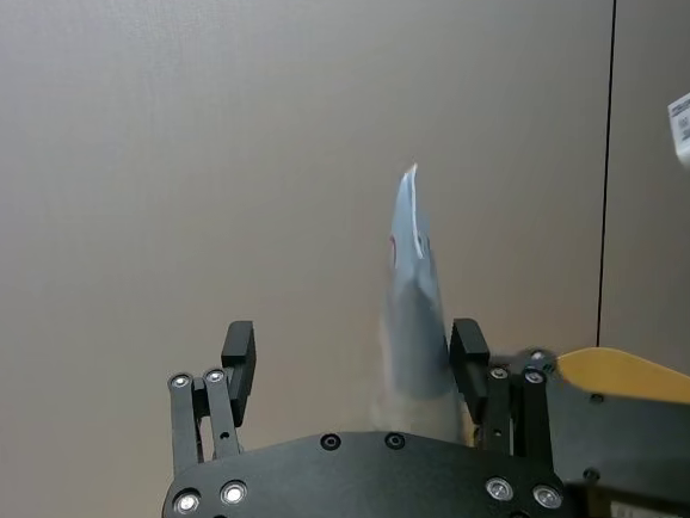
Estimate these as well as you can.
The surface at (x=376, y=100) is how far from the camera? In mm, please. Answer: The camera is 395 mm from the surface at (x=376, y=100).
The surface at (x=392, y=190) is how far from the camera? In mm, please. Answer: The camera is 418 mm from the surface at (x=392, y=190).
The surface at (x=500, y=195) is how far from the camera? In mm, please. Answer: The camera is 469 mm from the surface at (x=500, y=195).
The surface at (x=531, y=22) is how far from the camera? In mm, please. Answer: The camera is 443 mm from the surface at (x=531, y=22).
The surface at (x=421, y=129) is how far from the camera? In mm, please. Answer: The camera is 418 mm from the surface at (x=421, y=129).
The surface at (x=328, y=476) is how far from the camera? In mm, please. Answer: The camera is 115 mm from the surface at (x=328, y=476).
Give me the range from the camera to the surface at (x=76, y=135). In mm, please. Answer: The surface at (x=76, y=135) sits about 311 mm away.
